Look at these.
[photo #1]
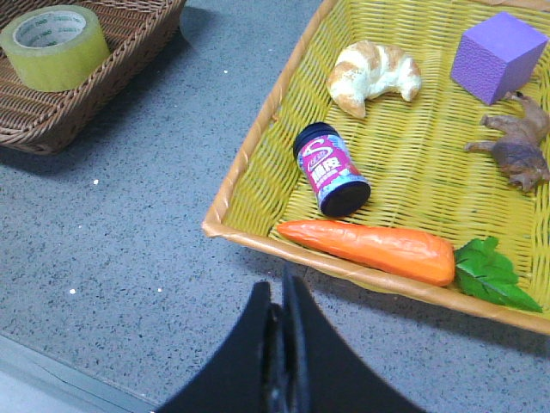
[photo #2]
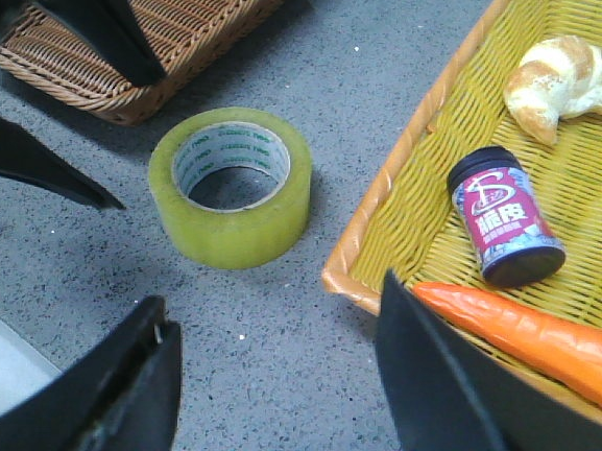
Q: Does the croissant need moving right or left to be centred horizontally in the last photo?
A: left
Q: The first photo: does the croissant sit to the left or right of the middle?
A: right
